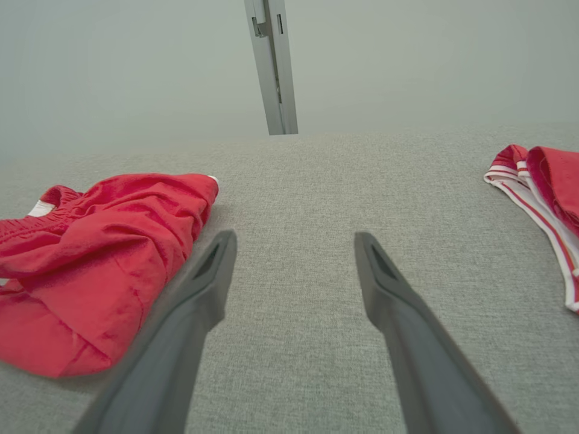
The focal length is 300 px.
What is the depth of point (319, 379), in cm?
16.2
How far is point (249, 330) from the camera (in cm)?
18.8
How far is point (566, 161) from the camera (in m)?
0.221
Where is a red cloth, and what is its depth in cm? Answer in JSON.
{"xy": [90, 258], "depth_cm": 19.4}
